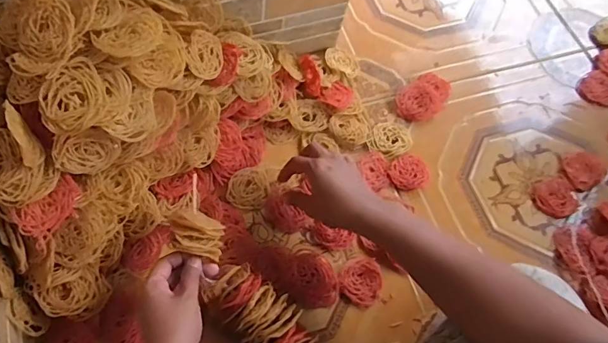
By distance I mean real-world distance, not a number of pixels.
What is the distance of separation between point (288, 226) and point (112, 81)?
0.294 metres

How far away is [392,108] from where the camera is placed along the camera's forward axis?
27.46 inches

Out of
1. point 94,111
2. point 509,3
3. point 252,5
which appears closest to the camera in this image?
point 94,111

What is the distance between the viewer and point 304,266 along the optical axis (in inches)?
21.96

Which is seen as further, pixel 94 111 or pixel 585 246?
pixel 585 246

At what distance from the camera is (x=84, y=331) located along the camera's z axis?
48.8cm

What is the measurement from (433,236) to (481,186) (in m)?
0.252

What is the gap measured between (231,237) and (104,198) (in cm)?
17.9

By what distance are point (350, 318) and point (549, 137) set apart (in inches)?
16.23

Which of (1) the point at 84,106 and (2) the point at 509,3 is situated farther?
(2) the point at 509,3

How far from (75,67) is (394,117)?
0.457 m

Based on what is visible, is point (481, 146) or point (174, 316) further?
point (481, 146)

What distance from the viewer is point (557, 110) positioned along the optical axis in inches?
29.35

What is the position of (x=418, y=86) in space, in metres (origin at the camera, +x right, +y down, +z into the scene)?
(0.168, -0.128, 0.709)

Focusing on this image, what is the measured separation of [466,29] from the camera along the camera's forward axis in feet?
2.590

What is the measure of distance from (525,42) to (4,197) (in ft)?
2.616

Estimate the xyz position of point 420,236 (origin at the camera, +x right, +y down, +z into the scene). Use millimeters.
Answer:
(112, 65, 453)

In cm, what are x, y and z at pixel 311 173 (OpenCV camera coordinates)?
(0.7, 0.3, 52.4)

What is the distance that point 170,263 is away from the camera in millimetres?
453

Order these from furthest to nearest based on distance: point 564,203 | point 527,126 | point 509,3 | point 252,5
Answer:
point 509,3 → point 527,126 → point 564,203 → point 252,5

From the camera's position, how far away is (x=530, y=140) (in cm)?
71.0

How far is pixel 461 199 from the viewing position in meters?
0.653

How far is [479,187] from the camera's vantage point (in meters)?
0.665
